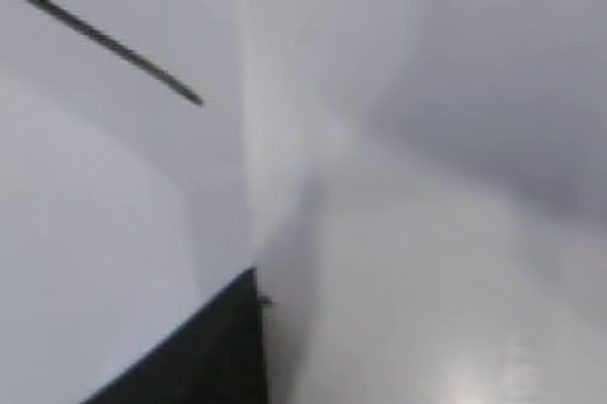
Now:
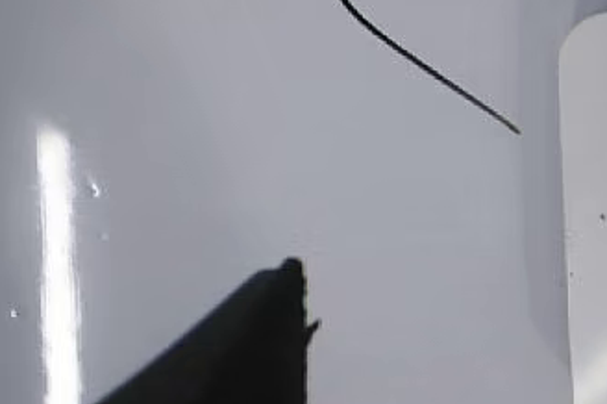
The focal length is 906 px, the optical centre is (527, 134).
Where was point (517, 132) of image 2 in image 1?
[198, 102]
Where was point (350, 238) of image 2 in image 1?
out of view
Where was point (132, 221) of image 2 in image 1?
out of view
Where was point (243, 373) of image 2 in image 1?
on the gripper
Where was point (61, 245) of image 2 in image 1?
out of view
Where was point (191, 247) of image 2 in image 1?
out of view
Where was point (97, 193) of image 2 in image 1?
out of view
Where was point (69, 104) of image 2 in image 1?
out of view
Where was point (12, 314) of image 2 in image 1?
out of view
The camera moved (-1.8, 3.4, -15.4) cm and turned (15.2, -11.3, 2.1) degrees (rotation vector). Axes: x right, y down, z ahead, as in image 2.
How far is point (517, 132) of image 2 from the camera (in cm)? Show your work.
In image 1: (198, 102)
Lens distortion: small
With the camera's turn undone = (198, 102) rotated by (-15.2, 11.3, -2.1) degrees = (387, 351)
Shift in y = 351 - 132 = 219 px
Pixels from centre = 351 - 134 = 217 px
Depth = (focal length * move down - pixels from centre * move ahead) / shift = (906 * 3.4 - 217 * (-15.4)) / 219 = (3080.4 - (-3341.8)) / 219 = 6422.2 / 219 = 29.3 cm
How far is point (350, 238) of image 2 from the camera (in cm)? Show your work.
In image 1: out of view, so can't triangulate
Estimated depth ≈ 30.7 cm
